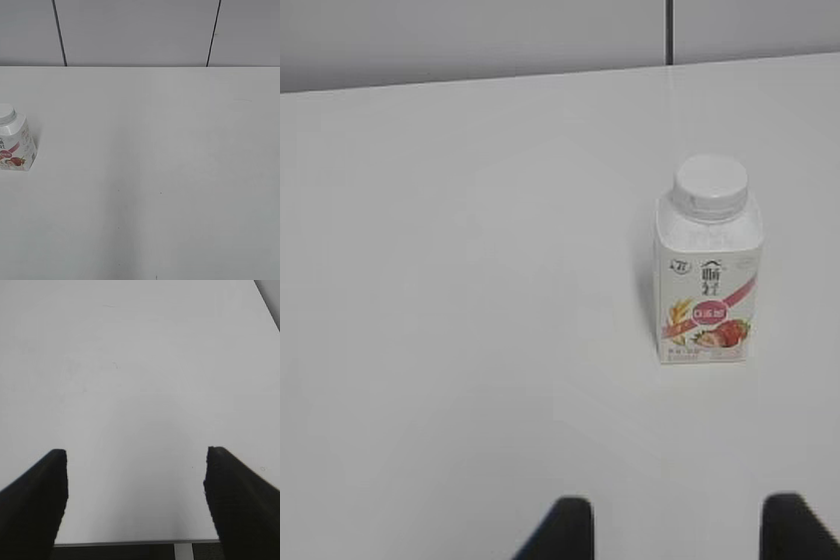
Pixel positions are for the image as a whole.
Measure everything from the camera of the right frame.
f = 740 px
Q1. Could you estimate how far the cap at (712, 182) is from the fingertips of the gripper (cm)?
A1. 26.9 centimeters

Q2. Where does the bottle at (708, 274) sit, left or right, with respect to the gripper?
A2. right

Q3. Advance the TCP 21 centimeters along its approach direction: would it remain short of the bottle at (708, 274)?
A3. yes

